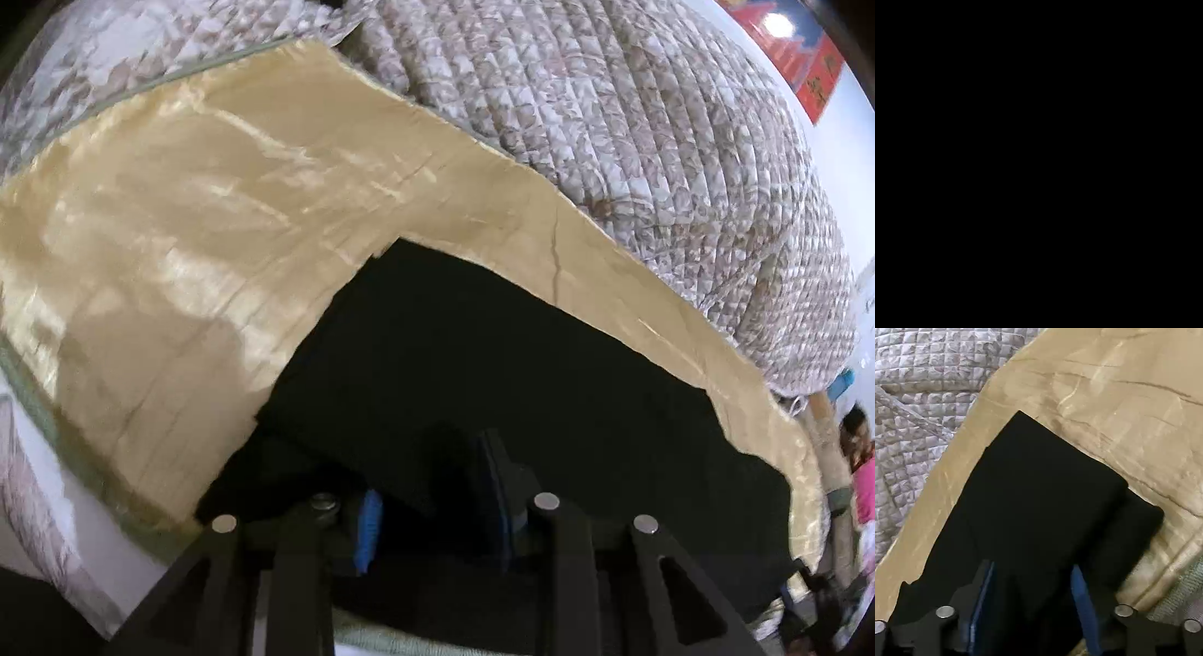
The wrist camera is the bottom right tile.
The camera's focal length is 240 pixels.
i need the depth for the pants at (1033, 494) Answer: about 15.3 cm
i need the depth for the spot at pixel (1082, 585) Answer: about 9.2 cm
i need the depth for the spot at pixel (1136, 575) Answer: about 10.8 cm
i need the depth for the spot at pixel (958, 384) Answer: about 48.5 cm
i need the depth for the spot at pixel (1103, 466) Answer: about 12.7 cm
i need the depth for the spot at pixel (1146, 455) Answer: about 13.2 cm
